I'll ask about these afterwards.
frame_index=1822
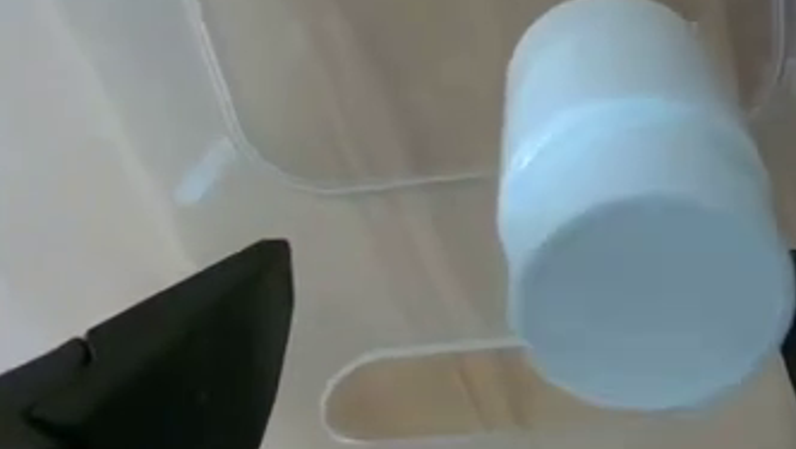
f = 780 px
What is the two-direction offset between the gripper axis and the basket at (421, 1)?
Just 2.2 cm left and 3.0 cm up.
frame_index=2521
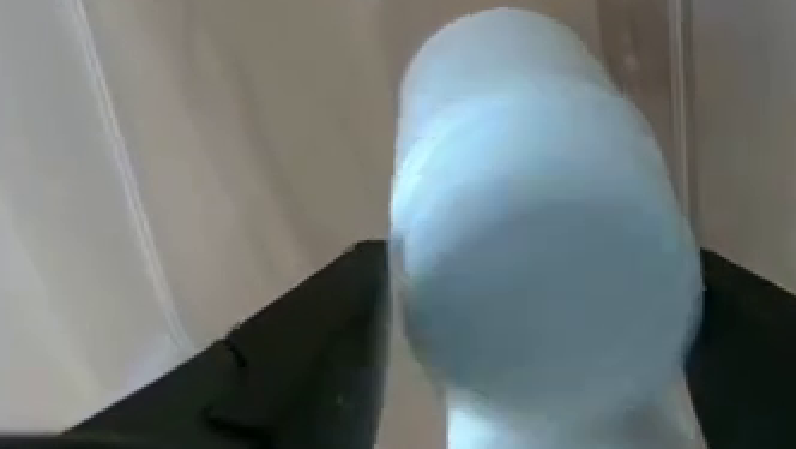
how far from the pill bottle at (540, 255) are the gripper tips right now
roughly 2.2 cm
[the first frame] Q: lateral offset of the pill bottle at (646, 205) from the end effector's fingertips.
Roughly 1.0 cm right.
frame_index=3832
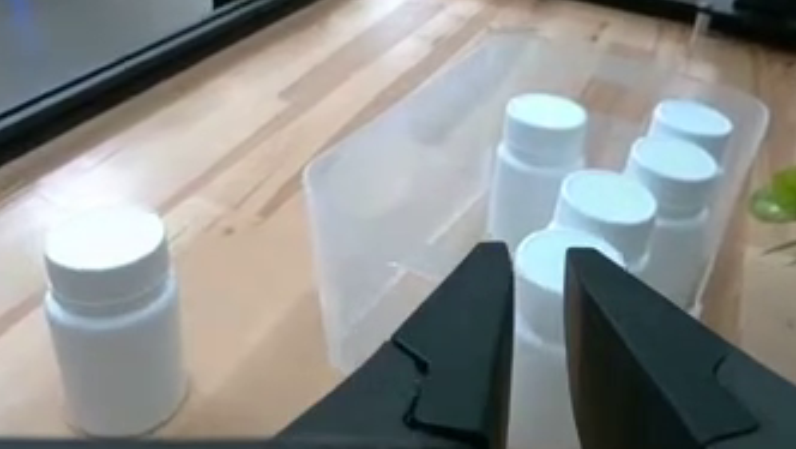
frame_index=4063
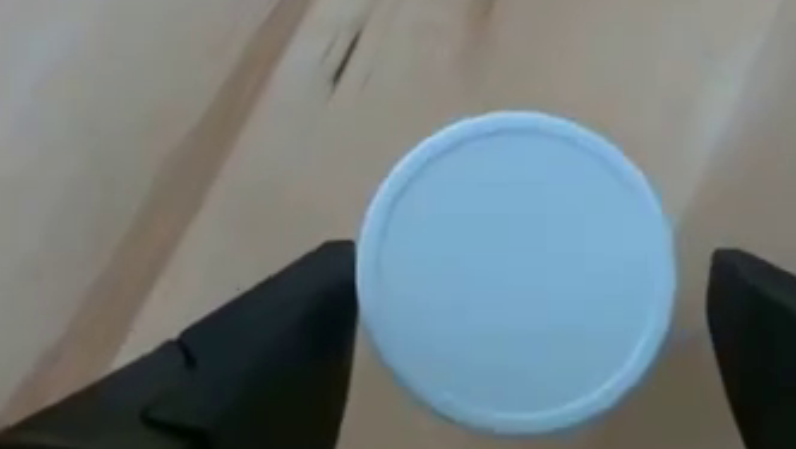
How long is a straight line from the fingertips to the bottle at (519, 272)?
Close to 2.9 cm.
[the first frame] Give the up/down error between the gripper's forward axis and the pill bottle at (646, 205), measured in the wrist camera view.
1.8 cm up.
